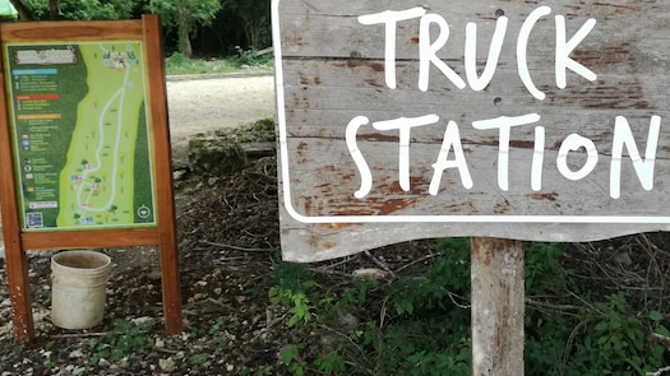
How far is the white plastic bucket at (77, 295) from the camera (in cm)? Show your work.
Endpoints: (81, 250), (81, 330)
Real size ≈ 39.5 cm
Apparent size = 330 − 250 = 80 px
Focal length ≈ 720 px
Distance = focal length × real size ÷ apparent size = 720 × 39.5 ÷ 80 = 355.5 cm
